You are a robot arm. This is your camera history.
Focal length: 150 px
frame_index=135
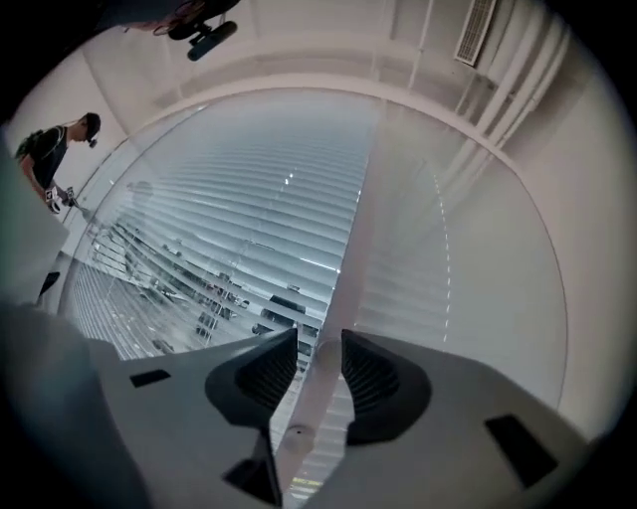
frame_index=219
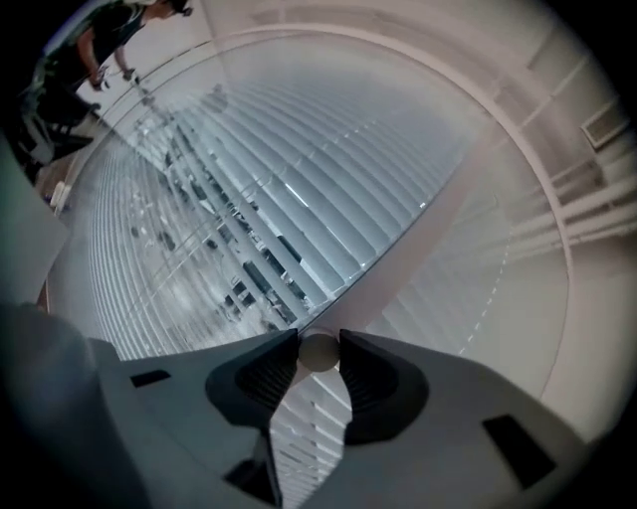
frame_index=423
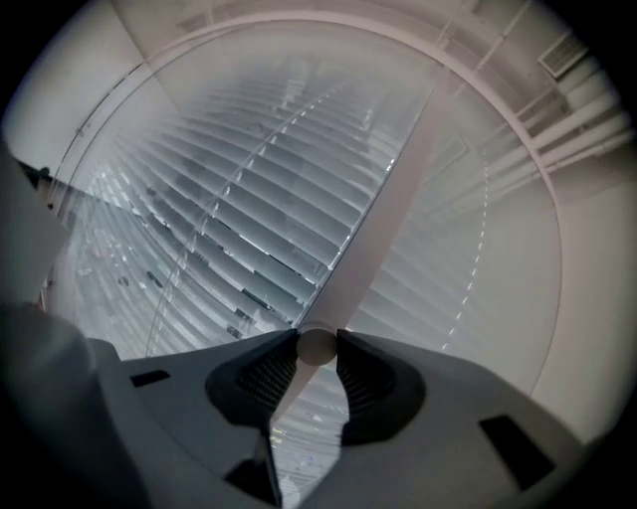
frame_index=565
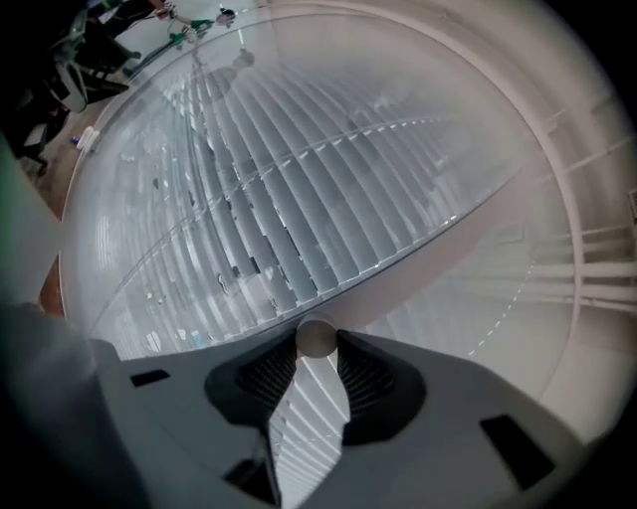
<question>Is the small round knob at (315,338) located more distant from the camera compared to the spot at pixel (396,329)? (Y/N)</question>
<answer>N</answer>
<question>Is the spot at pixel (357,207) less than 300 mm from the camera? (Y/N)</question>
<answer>Y</answer>
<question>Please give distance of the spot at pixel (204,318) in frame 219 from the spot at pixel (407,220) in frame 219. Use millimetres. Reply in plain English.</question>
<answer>Close to 260 mm.</answer>
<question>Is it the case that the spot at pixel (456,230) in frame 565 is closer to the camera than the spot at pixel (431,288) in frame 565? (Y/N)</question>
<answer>Y</answer>
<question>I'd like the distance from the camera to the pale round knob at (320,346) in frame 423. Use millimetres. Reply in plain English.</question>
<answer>It's about 99 mm away.</answer>
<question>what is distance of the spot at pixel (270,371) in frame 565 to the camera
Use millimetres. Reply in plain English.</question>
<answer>I'd estimate 67 mm.</answer>
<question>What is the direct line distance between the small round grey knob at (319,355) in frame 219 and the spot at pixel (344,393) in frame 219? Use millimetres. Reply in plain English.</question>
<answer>About 78 mm.</answer>
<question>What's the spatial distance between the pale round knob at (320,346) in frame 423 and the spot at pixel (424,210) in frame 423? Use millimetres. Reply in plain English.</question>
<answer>193 mm</answer>
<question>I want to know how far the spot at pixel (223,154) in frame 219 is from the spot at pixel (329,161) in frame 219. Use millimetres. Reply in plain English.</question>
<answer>Just about 146 mm.</answer>
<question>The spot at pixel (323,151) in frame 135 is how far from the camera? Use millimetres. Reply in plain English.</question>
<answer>The spot at pixel (323,151) in frame 135 sits about 341 mm away.</answer>
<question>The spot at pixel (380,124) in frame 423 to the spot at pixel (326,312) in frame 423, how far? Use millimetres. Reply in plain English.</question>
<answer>Just about 268 mm.</answer>
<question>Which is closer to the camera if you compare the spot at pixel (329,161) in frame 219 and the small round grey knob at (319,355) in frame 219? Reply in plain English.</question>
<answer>That would be the small round grey knob at (319,355) in frame 219.</answer>
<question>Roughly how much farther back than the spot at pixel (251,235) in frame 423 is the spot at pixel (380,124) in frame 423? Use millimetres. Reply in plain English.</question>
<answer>It's 29 mm deeper.</answer>
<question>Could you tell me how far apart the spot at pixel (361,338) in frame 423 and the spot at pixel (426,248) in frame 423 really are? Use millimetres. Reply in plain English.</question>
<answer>~143 mm</answer>
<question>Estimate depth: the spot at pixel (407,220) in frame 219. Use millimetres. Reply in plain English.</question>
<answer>The camera is 167 mm from the spot at pixel (407,220) in frame 219.</answer>
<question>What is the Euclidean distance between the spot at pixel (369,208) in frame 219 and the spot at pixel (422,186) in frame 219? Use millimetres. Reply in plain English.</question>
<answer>Best guess: 99 mm.</answer>
